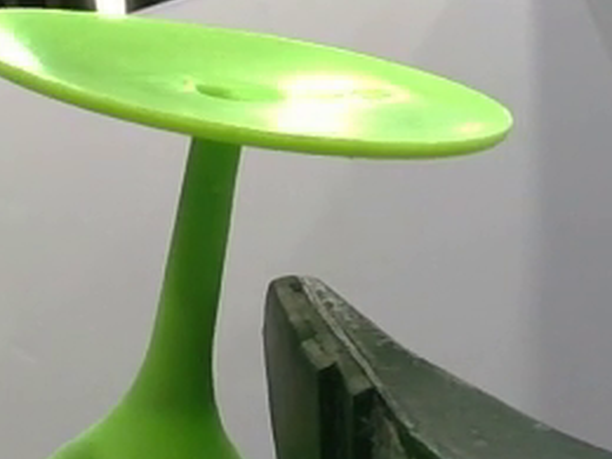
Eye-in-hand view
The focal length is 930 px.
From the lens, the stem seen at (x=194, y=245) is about 0.135 metres away.
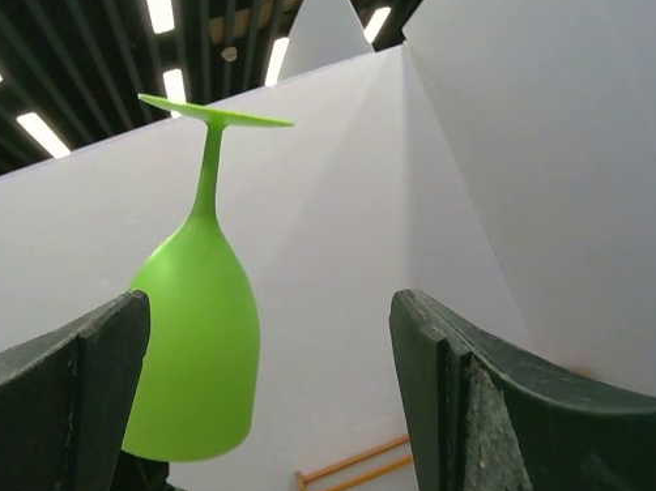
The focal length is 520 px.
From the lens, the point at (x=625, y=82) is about 0.598 metres away.
